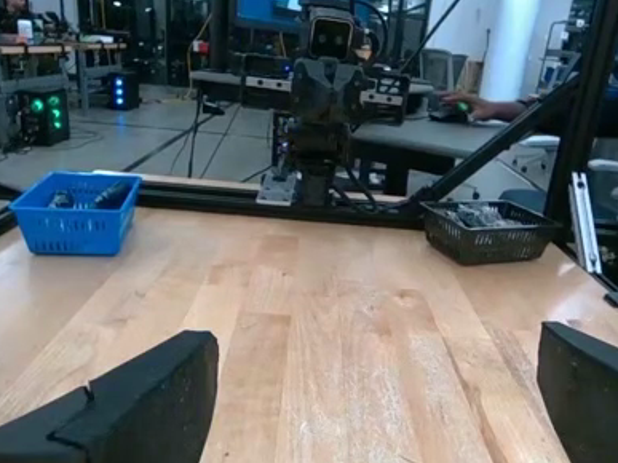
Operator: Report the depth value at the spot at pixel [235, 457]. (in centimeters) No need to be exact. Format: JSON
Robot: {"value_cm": 32}
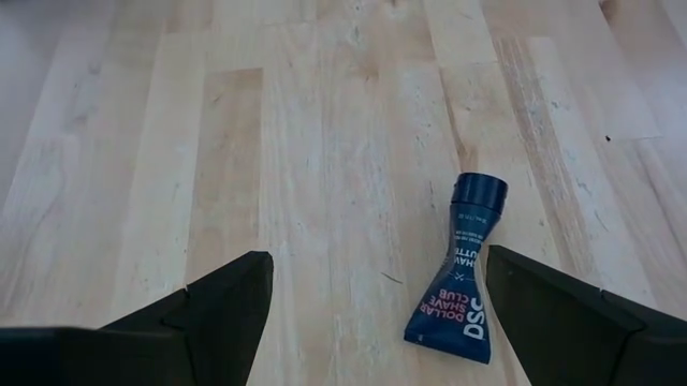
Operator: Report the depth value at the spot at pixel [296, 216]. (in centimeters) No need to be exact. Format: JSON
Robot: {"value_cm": 24}
